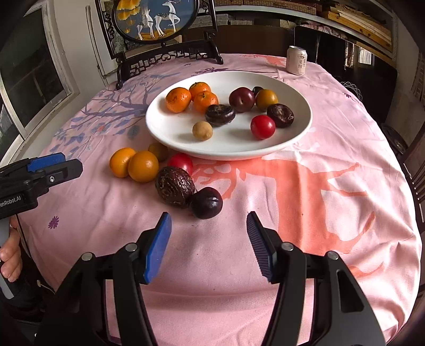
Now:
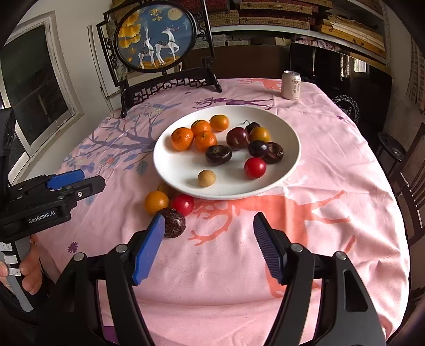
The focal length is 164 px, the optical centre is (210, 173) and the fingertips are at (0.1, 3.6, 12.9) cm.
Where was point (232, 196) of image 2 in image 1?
[236, 153]
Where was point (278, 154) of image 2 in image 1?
[288, 118]
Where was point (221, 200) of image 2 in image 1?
[223, 159]
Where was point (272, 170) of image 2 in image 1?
[281, 133]
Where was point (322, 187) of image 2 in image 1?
[336, 157]
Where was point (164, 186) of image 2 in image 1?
[155, 146]
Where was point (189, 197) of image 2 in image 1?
[184, 156]
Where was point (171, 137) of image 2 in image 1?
[166, 98]
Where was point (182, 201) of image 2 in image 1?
[175, 161]
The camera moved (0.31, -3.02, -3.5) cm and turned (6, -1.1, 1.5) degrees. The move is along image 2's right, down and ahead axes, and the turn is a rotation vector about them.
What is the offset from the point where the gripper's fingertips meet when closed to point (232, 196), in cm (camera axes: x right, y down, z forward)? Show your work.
Match in image 1: (236, 153)
Lens distortion: small
Corrected for the turn = (236, 153) rotated by (-6, 1.1, -1.5) degrees = (239, 170)
Shift in y = 170 - 196 = -26 px
Pixels from centre = 170 - 173 = -3 px
Depth = (focal length * move down - pixels from centre * move ahead) / shift = (164 * (-3.02) - (-3) * (-3.5)) / (-26) = (-495.28 - 10.5) / (-26) = -505.78 / (-26) = 19.5 cm
Right of the camera = (x - centre x) * depth / focal length = (232 - 210) * 19.5 / 164 = 2.6 cm
Down from the camera = (y - centre y) * depth / focal length = (196 - 173) * 19.5 / 164 = 2.7 cm
From the fingertips = (right, down, depth) - fingertips = (2.6, 2.7, 19.5) - (0.1, 3.6, 12.9) = (2.5, -0.9, 6.6) cm
If I closed now, would that point be between the fingertips? no
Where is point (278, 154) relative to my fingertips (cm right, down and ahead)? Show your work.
Match in image 1: (288, 118)
Lens distortion: too large to triangulate
Depth ~ 23.6 cm
Right of the camera ~ 10.5 cm
Down from the camera ~ -3.0 cm
From the fingertips = (right, down, depth) - fingertips = (10.5, -3.0, 23.6) - (0.1, 3.6, 12.9) = (10.4, -6.6, 10.7) cm
If I closed now, would that point be between the fingertips? no
